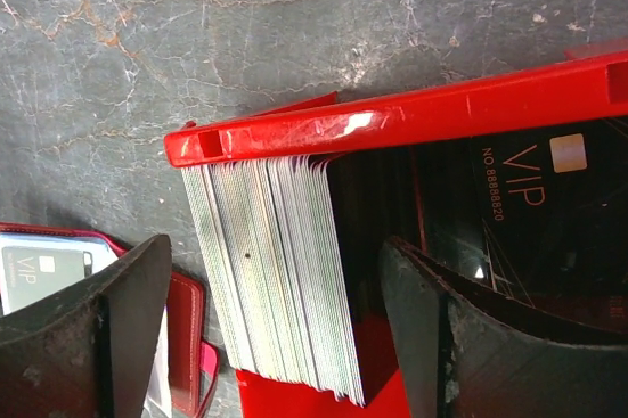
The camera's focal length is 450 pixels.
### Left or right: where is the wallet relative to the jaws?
left

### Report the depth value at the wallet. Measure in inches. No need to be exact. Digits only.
10

